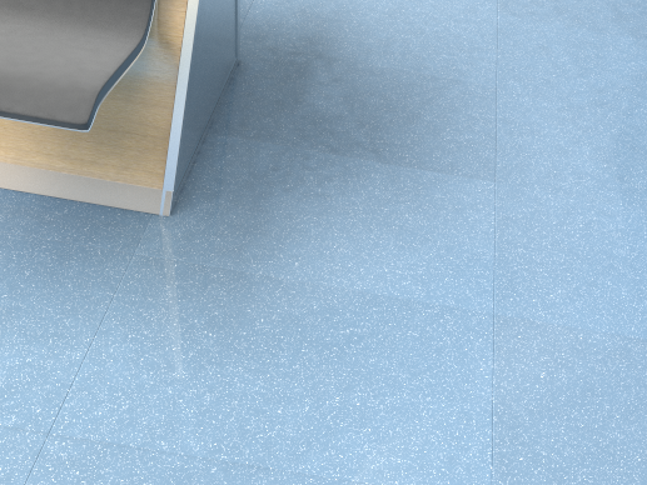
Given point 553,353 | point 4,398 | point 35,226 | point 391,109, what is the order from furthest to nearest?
point 391,109 > point 35,226 > point 553,353 > point 4,398

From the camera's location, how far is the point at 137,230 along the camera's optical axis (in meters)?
2.35

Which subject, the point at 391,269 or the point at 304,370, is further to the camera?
the point at 391,269

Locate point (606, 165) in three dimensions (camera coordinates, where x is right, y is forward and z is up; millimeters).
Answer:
(721, 2776, 194)

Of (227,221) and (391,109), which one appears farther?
(391,109)

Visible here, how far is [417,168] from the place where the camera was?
2.67m

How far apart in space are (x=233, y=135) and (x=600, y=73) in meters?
1.17

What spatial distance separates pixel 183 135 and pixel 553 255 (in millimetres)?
852

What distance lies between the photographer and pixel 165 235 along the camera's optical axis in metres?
2.35

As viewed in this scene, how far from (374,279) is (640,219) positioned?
2.37 feet

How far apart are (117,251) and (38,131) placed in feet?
1.05

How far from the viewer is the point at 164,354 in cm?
208

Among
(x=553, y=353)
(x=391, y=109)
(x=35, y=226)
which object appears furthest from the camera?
(x=391, y=109)

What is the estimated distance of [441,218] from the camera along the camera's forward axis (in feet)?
8.24

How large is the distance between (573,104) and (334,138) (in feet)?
2.41

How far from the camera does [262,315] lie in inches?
86.0

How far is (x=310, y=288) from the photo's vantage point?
227 centimetres

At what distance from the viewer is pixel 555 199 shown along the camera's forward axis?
8.62ft

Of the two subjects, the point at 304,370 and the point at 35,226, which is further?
the point at 35,226

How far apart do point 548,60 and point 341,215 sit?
42.5 inches

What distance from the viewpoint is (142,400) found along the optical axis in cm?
198

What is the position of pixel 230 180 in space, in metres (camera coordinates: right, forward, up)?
(-0.21, 2.54, 0.14)

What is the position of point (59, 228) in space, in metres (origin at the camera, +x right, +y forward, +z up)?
(-0.53, 2.33, 0.03)
